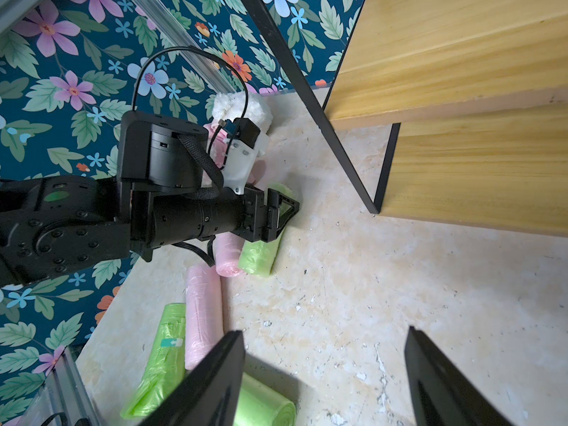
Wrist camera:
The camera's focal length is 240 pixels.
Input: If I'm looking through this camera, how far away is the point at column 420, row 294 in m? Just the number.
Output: 0.246
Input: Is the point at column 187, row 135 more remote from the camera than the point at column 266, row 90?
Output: No
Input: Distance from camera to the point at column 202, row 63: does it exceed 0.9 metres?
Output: No
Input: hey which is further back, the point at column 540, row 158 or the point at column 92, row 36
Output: point at column 92, row 36
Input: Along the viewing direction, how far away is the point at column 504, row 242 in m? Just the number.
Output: 0.218
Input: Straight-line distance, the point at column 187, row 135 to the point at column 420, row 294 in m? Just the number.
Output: 0.276
